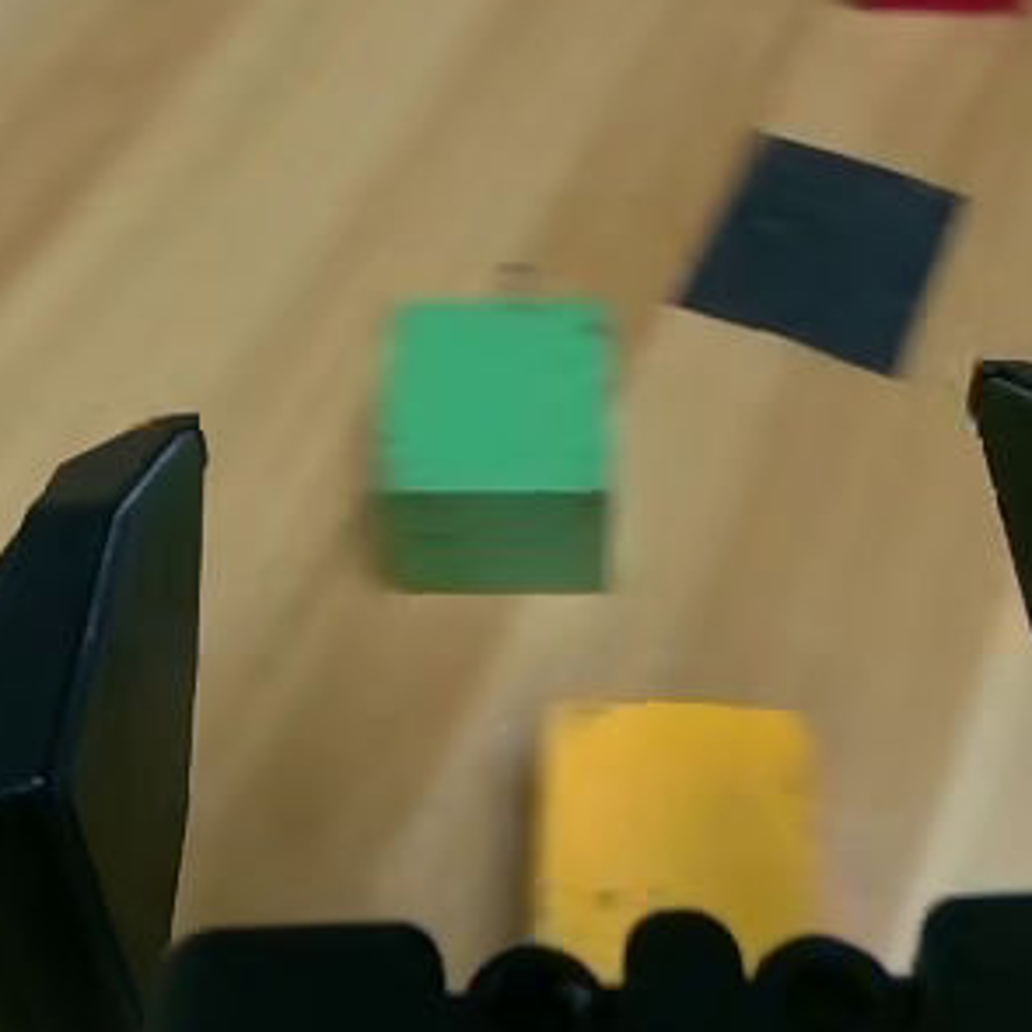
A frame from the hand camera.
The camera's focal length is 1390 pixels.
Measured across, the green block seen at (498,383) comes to 3.9cm.
